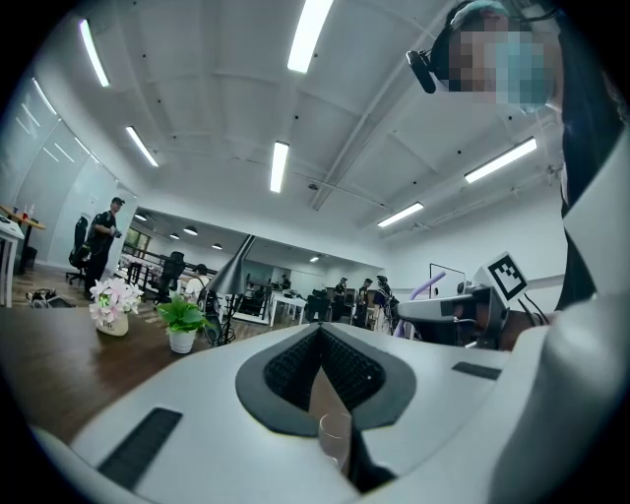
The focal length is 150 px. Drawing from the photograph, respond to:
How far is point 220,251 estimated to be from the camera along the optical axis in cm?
497.0

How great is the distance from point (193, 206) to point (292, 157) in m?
3.012

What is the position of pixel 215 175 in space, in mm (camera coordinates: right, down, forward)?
(-2972, -2230, 3591)

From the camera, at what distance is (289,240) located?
12.990 ft

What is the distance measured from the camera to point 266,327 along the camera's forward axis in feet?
10.302

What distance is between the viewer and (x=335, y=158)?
2.717 m

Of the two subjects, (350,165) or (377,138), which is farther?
(350,165)

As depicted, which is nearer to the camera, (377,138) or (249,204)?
(377,138)

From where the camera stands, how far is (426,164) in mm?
2156

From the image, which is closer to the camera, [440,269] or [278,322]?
[440,269]

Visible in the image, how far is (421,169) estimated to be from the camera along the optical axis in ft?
7.519

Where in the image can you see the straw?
[426, 287]

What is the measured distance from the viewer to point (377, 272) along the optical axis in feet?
16.399

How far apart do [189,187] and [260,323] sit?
4.275 meters

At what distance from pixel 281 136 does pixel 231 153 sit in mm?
1420

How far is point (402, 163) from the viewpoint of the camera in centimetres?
233.7

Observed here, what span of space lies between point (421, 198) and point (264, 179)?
380.3cm

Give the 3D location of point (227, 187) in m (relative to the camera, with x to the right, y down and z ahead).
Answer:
(-2.511, -1.821, 3.667)
